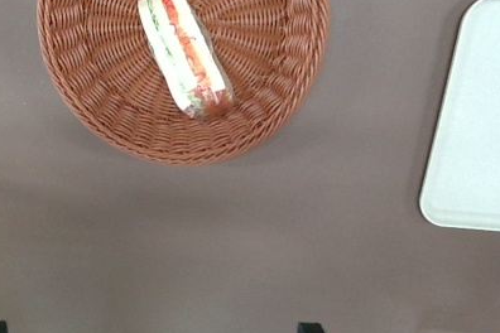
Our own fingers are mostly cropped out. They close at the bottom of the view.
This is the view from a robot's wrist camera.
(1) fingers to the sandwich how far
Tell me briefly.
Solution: Straight-line range from the fingertips to the sandwich: 341 mm.
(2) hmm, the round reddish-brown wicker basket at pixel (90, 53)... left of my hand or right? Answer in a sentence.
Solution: Relative to the gripper, the round reddish-brown wicker basket is on the left.
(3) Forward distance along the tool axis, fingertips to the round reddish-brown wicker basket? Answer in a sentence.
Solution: The approach depth from the fingertips to the round reddish-brown wicker basket is about 407 mm.
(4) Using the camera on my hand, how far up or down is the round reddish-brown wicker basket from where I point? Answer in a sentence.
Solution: Seen from the wrist camera, the round reddish-brown wicker basket sits off the gripper axis vertically, at 120 mm up.
